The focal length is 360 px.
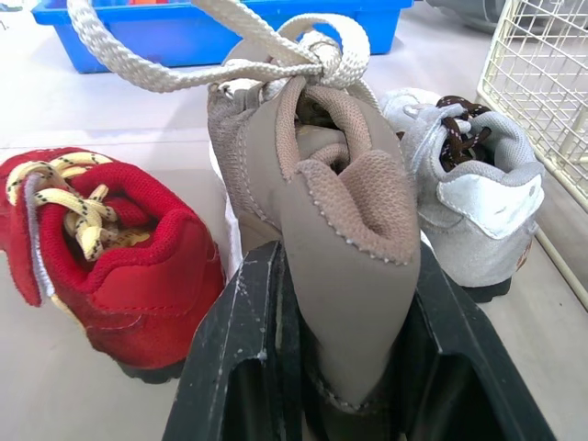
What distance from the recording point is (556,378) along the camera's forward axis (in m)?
0.128

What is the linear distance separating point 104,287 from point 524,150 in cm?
16.4

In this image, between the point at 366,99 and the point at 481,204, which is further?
the point at 481,204

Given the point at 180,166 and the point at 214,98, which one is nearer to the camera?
the point at 214,98

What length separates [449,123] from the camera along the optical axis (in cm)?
16.2

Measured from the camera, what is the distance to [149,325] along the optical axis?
0.369ft

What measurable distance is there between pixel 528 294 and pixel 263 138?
0.138m

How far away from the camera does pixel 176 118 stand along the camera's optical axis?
28.2 centimetres

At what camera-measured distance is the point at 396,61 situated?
1.207 ft

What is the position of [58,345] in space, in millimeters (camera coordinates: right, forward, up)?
(-91, 138, -48)

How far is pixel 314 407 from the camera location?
6.6 cm

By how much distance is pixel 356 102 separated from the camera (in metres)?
0.085

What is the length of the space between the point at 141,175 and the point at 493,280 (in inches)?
5.88

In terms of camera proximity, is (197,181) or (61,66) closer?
(197,181)

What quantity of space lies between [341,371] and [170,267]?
0.219ft

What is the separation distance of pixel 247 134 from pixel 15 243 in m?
0.086

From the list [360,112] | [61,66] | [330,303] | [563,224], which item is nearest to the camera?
[330,303]

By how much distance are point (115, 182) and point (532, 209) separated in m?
0.159

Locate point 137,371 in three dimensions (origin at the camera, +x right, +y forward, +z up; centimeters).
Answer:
(-5.7, 12.9, -5.4)

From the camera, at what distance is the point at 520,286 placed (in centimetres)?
15.7

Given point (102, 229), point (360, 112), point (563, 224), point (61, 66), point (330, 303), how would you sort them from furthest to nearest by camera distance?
1. point (61, 66)
2. point (563, 224)
3. point (102, 229)
4. point (360, 112)
5. point (330, 303)

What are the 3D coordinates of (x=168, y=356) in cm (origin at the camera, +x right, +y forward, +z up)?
(-4.3, 12.2, -4.6)

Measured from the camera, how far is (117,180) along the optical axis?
0.425ft
